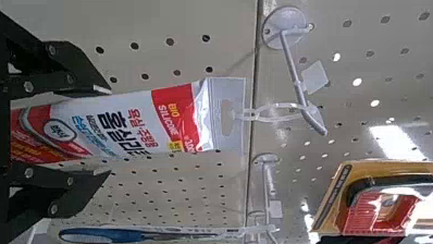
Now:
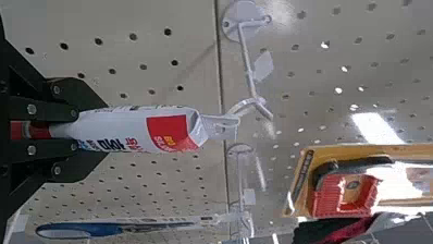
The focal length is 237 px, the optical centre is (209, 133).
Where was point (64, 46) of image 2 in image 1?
[100, 50]
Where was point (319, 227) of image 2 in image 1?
[343, 242]
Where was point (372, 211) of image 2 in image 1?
[407, 231]
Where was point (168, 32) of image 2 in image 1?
[206, 38]
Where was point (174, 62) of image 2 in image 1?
[209, 69]
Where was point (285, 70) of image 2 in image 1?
hidden
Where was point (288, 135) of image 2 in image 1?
[317, 147]
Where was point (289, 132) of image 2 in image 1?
[319, 143]
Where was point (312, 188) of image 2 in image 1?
[347, 205]
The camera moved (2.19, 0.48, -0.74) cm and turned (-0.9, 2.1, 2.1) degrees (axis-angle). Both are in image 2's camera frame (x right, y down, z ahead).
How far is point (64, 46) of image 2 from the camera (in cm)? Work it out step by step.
In image 1: (100, 50)
Lens distortion: small
With the camera's turn undone = (100, 50) rotated by (0.9, -2.1, -2.1) degrees = (86, 49)
Disparity in x = 86 - 64 = 22 px
Pixels from centre = 86 - 209 = -123 px
Depth = (focal length · move right - pixels from centre · move ahead) / disparity = (237 · 2.19 - (-123) · (-0.74)) / 22 = (519.03 - 91.02) / 22 = 428.01 / 22 = 19.5 cm
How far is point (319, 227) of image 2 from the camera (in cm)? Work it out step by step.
In image 1: (343, 242)
Lens distortion: small
With the camera's turn undone = (343, 242) rotated by (0.9, -2.1, -2.1) degrees = (335, 231)
Disparity in x = 335 - 319 = 16 px
Pixels from centre = 335 - 209 = 126 px
Depth = (focal length · move right - pixels from centre · move ahead) / disparity = (237 · 2.19 - 126 · (-0.74)) / 16 = (519.03 - (-93.24)) / 16 = 612.27 / 16 = 38.3 cm
